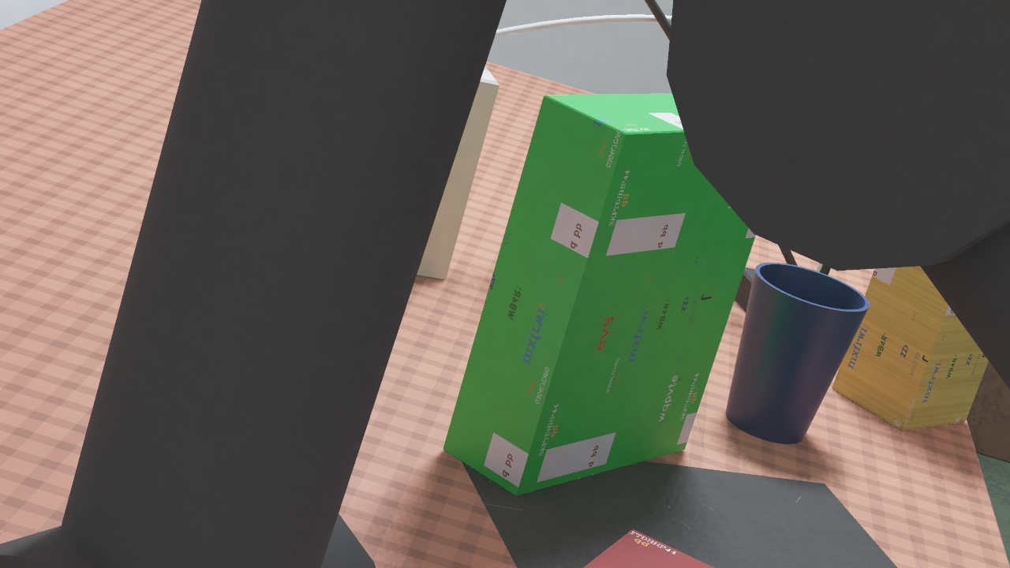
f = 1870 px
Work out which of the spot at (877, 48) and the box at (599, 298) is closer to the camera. the spot at (877, 48)
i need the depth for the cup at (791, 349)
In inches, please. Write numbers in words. forty-seven inches
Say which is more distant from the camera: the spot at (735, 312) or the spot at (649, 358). the spot at (735, 312)
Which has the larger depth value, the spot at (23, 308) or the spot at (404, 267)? the spot at (23, 308)
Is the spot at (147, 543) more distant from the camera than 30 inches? no
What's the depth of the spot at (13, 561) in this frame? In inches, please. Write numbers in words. eighteen inches
